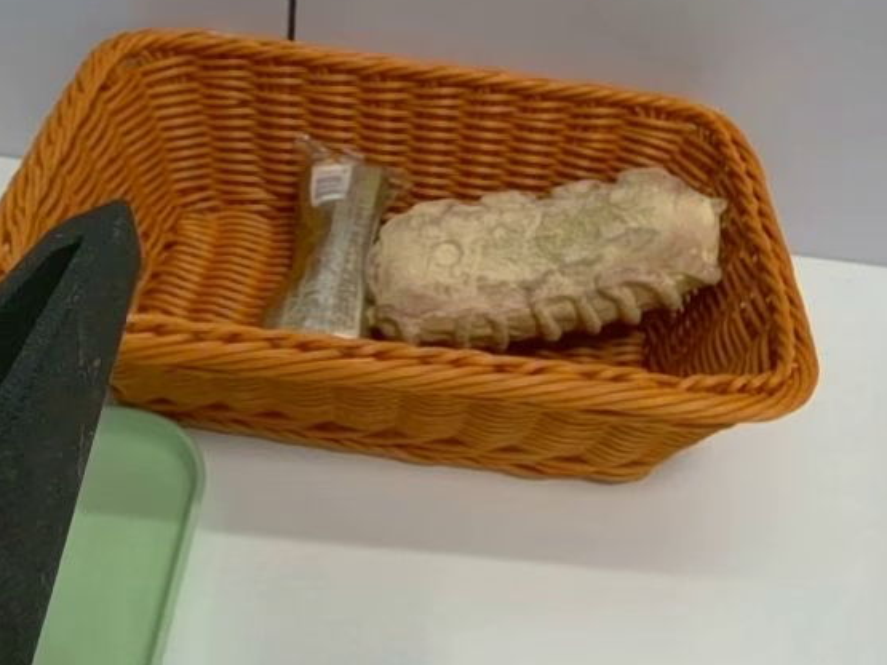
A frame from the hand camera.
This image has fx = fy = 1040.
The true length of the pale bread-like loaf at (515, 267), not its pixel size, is 5.6 inches.
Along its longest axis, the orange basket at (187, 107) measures 11.6 inches.
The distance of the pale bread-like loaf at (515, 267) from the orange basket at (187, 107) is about 6.8 inches.
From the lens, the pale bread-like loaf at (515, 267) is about 16.8 inches away.
